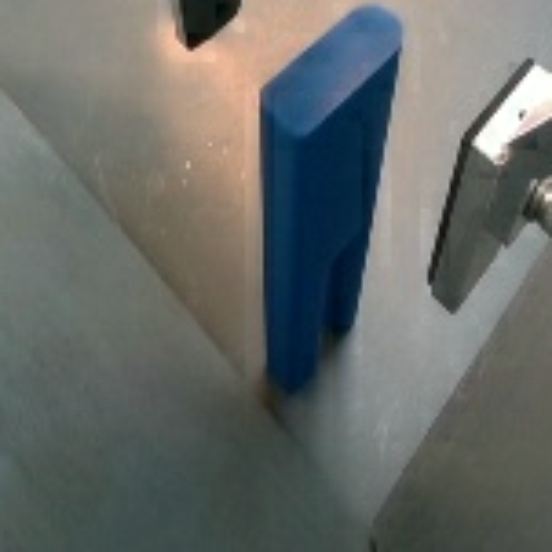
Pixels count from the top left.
Weighing pixel [254, 371] against pixel [411, 531] for camera distance, the nearer is pixel [411, 531].
Pixel [137, 224] appears at a camera distance of 23.7 centimetres.
Pixel [305, 341] lies at roughly 18.4 centimetres from the camera.
Pixel [254, 371] and pixel [411, 531] are 7.1 centimetres apart.
The distance separating pixel [137, 224] and pixel [319, 440] is roughly 10.1 centimetres.
From the lens, pixel [374, 12] is about 13.7 centimetres away.
